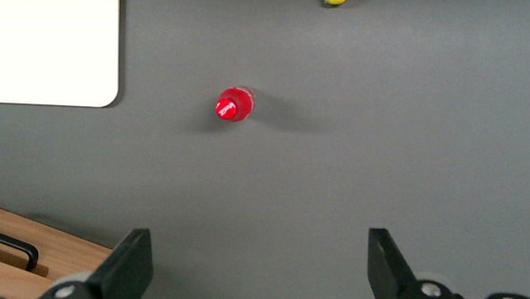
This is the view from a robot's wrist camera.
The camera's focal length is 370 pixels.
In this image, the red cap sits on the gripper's left.
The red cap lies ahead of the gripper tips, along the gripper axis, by 322 mm.
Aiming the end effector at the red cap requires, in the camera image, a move up.
